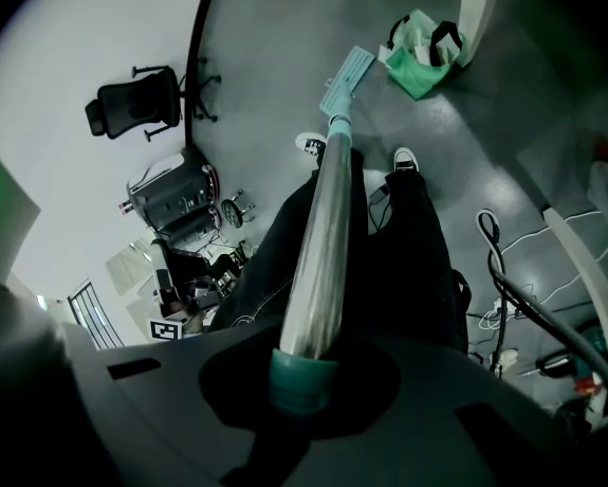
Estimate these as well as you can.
Q: what's the real distance the point at x=317, y=108 to the point at x=174, y=124
A: 119.1 centimetres.
Q: Out of the point at x=317, y=108 and the point at x=174, y=124, which is closer in?
A: The point at x=317, y=108.
Q: Find the depth of the point at x=200, y=133.
A: 150.0 centimetres.
Q: Pick the farther one: the point at x=291, y=154 or the point at x=236, y=193.
A: The point at x=236, y=193.
Q: Can you see whether the point at x=192, y=162 or the point at x=446, y=183 is farther from the camera?
A: The point at x=192, y=162.
Q: how far is the point at x=192, y=162 from the point at x=446, y=183 in real life
A: 244.2 centimetres.
